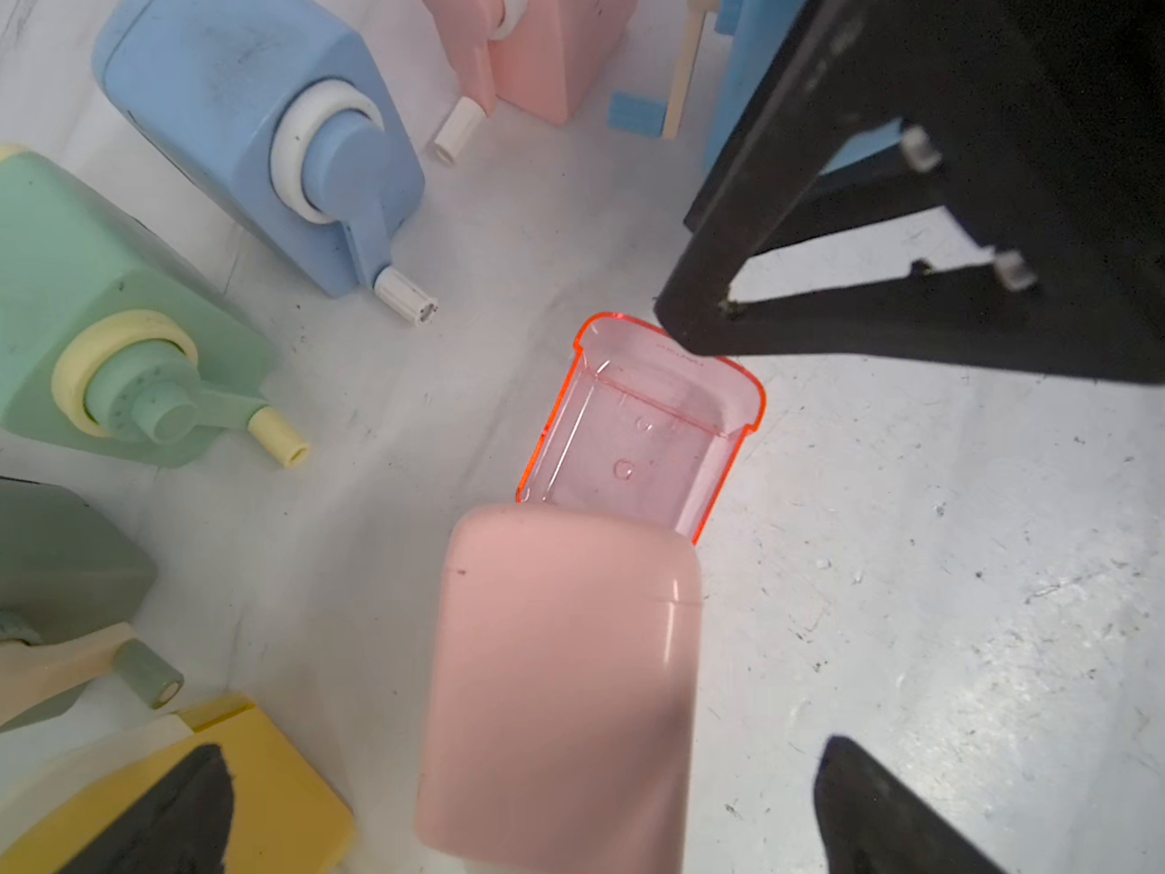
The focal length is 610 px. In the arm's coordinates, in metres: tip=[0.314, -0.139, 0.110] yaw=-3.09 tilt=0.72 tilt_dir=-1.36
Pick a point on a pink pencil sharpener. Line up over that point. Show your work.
Pink pencil sharpener: pixel (556, 684)
Spot straight below the gripper: (511, 739)
Error right in the picture ≈ 0.009 m
Error up in the picture ≈ 0.010 m
Picture right, in the arm's axes = (cos(yaw), sin(yaw)) = (cos(-3.09), sin(-3.09)) = (-0.999, -0.052)
Picture up, in the arm's axes = (-sin(yaw), cos(yaw)) = (0.052, -0.999)
Move = error right × picture right + error up × picture up = 0.009 × (-0.999, -0.052) + 0.010 × (0.052, -0.999) = (-0.008, -0.010) m
New position = tip + move = (0.314, -0.139) + (-0.008, -0.010) = (0.306, -0.149) m
Distance to move = √((-0.008)² + (-0.010)²) = 0.013 m
Lined up to begin with (within 0.02 m)? 0.013 < 0.02, so yes
